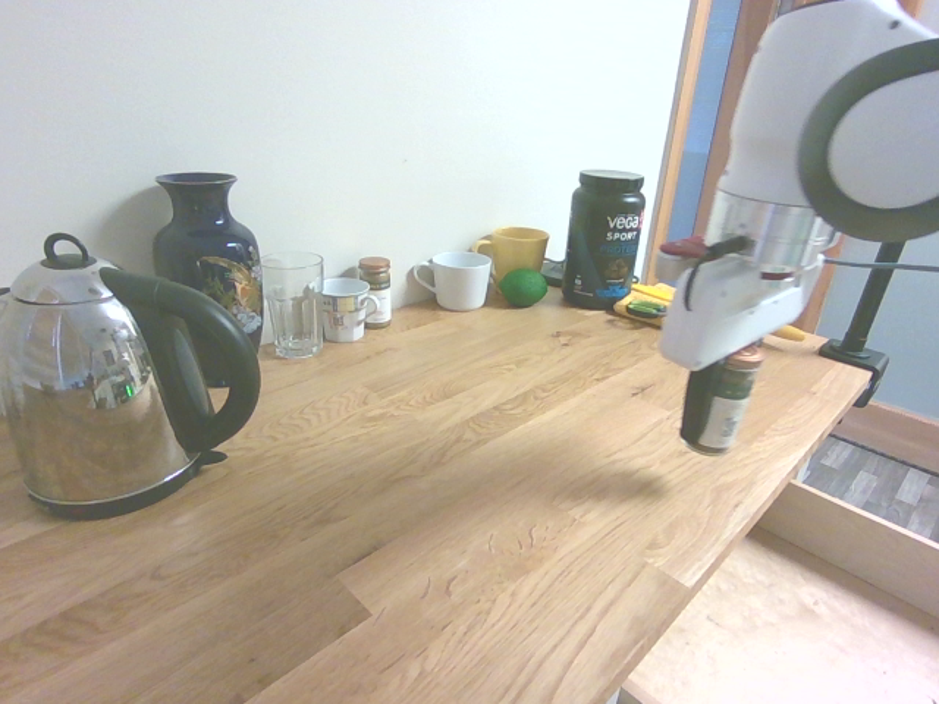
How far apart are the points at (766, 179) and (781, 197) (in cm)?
1.7
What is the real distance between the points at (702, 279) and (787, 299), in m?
0.14
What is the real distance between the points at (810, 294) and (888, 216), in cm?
24.9
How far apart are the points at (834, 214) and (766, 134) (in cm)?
10.9
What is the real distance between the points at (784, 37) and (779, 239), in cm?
13.8
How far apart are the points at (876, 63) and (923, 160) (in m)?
0.06
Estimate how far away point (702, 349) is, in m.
0.44
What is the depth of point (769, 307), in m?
0.49
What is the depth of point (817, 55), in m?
0.38
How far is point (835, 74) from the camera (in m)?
0.38
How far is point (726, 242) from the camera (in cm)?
43.5
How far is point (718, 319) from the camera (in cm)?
43.8
